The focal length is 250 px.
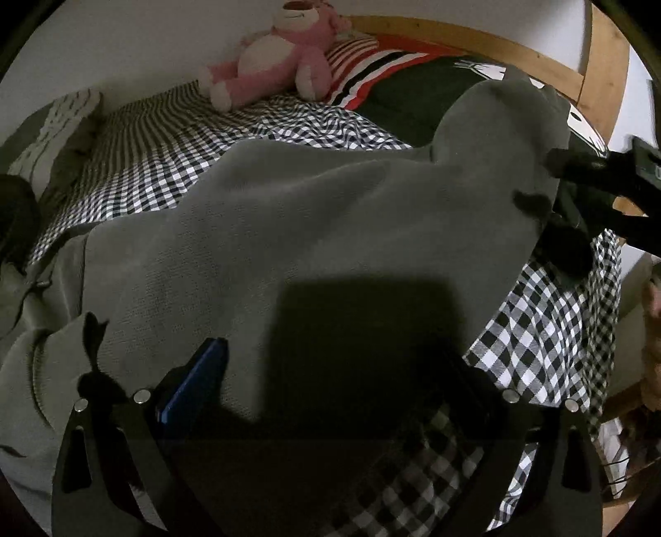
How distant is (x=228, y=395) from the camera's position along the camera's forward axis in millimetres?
92

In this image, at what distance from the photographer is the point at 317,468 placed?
7.9cm

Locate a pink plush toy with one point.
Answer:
(272,53)

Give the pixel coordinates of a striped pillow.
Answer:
[53, 128]

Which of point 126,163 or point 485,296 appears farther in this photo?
point 126,163

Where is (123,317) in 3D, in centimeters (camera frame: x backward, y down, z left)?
(-9.6, 2.0, 10.3)

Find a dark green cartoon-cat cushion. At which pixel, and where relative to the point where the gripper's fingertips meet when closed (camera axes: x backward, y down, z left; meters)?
(413,94), offset (-0.136, -0.281, -0.115)

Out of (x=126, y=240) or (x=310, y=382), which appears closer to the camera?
(x=310, y=382)

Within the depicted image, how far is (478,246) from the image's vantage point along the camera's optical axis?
0.125 metres

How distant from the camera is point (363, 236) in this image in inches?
5.05

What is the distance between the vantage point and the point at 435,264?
11.9cm

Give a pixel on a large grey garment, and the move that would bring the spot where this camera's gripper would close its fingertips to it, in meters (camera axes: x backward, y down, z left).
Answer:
(309, 231), offset (0.002, -0.058, 0.010)

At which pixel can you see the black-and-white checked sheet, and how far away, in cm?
[157,165], 21.8 cm

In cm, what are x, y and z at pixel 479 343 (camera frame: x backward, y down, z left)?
(-10.6, 3.2, -7.3)

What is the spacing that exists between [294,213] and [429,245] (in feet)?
0.235

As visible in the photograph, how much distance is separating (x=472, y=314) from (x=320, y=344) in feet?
0.245

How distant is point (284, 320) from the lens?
110 mm

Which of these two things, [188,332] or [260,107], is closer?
[188,332]

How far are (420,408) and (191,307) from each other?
112 mm

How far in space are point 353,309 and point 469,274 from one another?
6.3 cm

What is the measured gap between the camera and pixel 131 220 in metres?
0.139

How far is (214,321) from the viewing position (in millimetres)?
107
